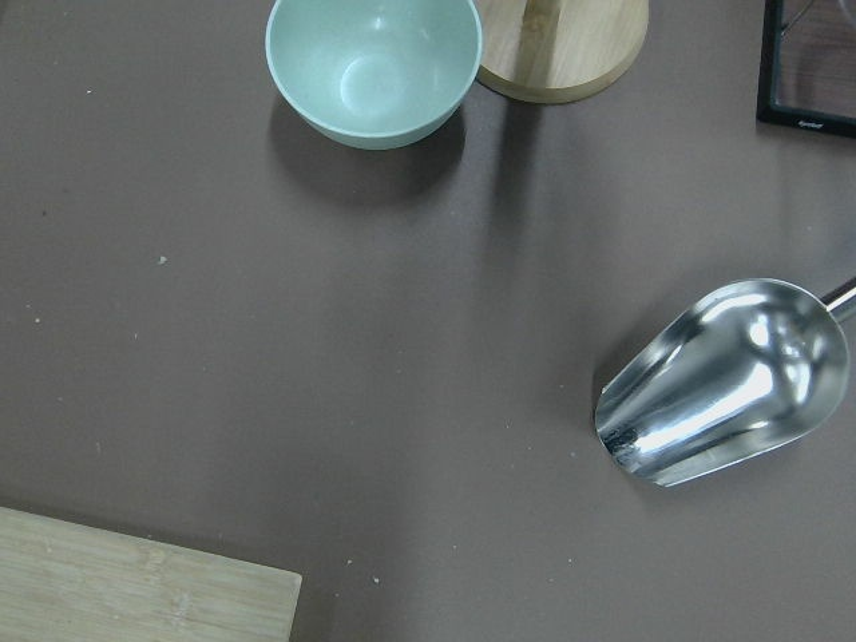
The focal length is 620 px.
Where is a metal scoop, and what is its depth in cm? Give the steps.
Pixel: (746, 371)
Edge pixels: (704, 298), (763, 451)
Size in the image = √((763 - 704)² + (451 - 298)²) = 164 px
Real size ≈ 9.5 cm
Depth = focal length × real size / size in the image = 620 × 9.5 / 164 = 35.9 cm
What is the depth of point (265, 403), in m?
0.391
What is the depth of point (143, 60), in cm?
43.9
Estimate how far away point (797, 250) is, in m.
0.412
